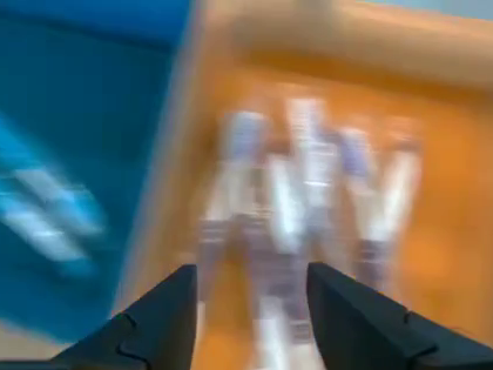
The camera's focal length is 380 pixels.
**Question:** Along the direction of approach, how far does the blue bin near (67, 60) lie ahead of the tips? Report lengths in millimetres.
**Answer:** 180 millimeters

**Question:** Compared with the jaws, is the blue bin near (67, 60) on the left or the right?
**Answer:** Left

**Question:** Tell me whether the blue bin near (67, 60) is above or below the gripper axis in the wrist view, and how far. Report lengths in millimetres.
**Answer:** Up: 61 millimeters

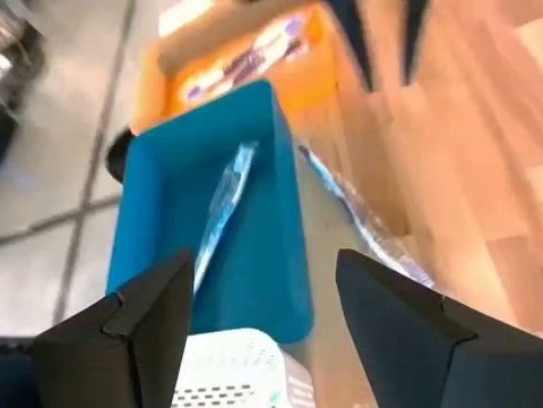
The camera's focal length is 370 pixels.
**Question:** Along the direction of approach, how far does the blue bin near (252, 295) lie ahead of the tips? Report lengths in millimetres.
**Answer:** 197 millimeters

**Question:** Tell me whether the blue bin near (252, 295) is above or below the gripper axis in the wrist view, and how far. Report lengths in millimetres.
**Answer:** Down: 139 millimeters

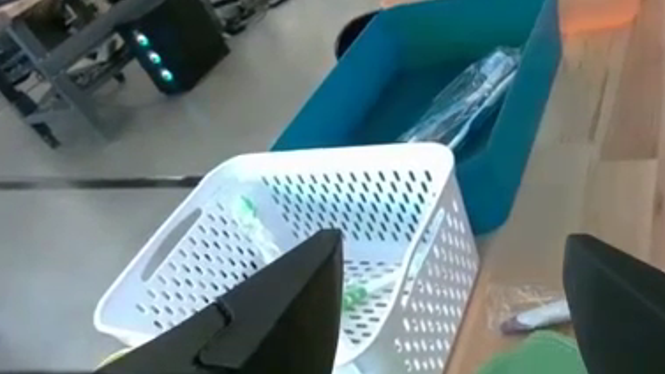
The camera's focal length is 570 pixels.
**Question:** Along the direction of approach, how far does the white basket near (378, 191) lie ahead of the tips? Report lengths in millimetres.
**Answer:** 245 millimeters

